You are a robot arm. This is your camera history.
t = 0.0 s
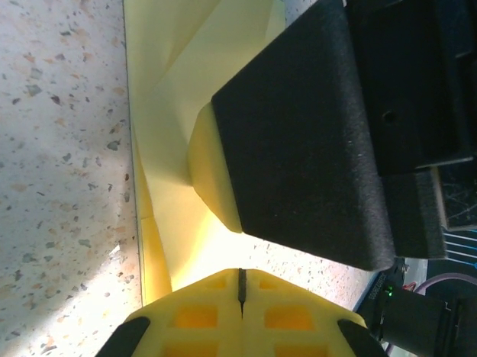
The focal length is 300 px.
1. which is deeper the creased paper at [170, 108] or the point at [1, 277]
the creased paper at [170, 108]
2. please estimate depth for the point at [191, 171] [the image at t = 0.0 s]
4.7 inches
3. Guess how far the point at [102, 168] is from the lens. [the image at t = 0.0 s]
3.8 inches
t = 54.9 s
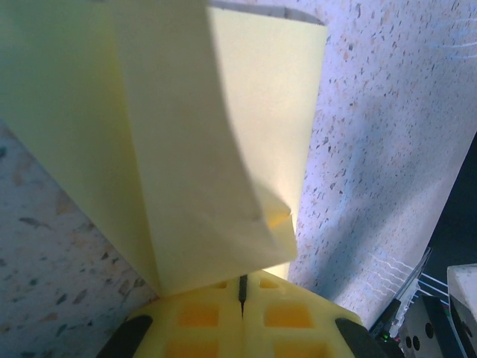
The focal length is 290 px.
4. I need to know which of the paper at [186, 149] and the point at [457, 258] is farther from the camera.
the point at [457, 258]
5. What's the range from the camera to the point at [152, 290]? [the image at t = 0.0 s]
4.6 inches
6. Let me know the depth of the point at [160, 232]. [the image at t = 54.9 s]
2.5 inches
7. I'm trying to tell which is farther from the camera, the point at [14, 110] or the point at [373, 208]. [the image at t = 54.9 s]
the point at [373, 208]
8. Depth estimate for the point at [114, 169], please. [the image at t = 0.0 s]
3.9 inches
